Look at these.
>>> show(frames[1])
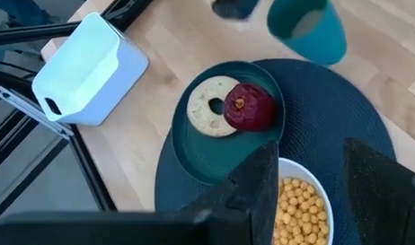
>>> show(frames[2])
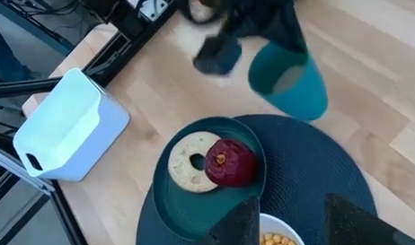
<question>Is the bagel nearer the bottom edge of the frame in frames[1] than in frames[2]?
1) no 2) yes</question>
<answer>1</answer>
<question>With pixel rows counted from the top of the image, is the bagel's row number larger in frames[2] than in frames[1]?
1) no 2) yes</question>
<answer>2</answer>
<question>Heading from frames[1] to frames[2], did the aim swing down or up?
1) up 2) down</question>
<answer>1</answer>
